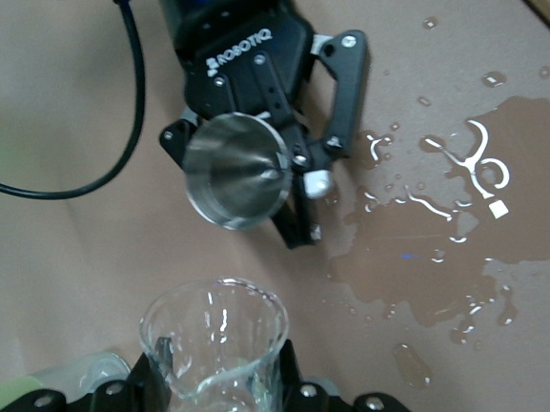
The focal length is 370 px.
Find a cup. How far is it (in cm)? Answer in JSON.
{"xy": [213, 335], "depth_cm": 16.0}
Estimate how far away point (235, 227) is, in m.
0.185
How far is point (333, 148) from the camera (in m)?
0.180
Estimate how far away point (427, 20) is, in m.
0.257
